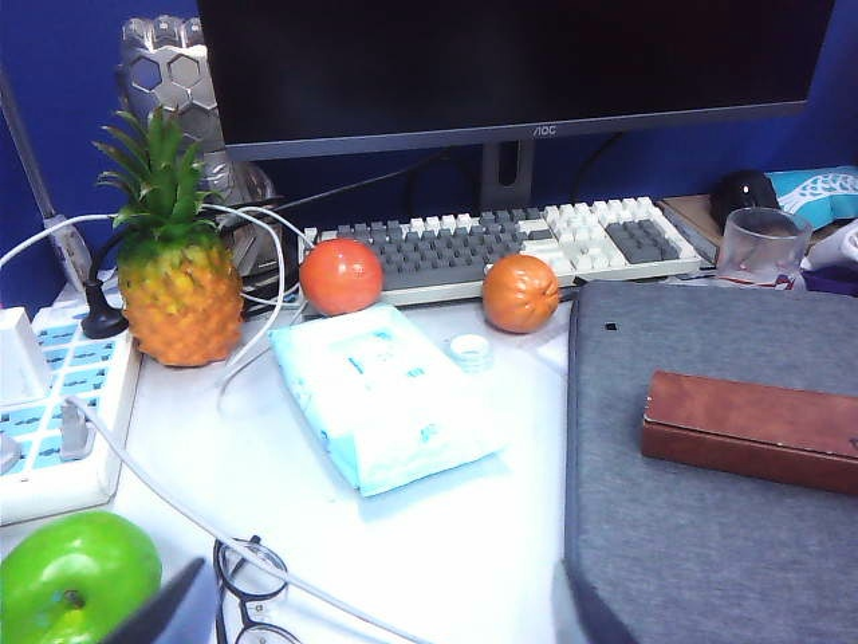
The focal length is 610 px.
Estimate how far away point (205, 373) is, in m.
0.557
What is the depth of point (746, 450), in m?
0.400
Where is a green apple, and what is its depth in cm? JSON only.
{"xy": [73, 578], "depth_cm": 31.1}
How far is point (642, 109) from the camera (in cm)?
62.4
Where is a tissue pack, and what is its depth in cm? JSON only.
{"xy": [381, 395], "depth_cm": 46.0}
